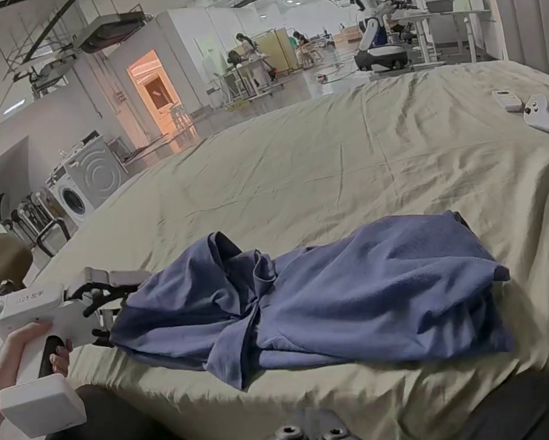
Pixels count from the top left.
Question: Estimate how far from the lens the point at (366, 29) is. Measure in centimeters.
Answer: 352.2 cm

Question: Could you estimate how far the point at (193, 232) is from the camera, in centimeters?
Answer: 53.6 cm

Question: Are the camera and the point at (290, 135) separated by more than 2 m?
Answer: no

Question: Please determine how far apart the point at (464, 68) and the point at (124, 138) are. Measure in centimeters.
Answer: 809.6 cm

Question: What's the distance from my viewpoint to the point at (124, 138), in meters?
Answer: 7.273 m

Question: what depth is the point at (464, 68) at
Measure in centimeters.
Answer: 83.7 cm

